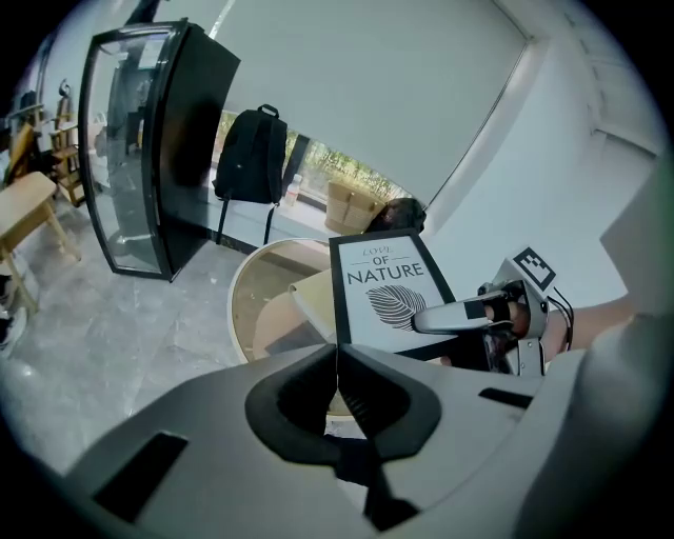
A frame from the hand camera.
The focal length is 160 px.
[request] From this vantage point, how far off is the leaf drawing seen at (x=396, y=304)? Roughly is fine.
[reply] about 19cm
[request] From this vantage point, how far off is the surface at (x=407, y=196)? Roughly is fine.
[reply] about 105cm
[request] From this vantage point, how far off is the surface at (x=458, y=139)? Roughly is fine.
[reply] about 72cm
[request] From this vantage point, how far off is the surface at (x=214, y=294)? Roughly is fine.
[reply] about 78cm
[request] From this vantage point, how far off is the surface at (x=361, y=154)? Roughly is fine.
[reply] about 84cm
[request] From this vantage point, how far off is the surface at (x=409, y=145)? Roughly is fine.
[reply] about 79cm
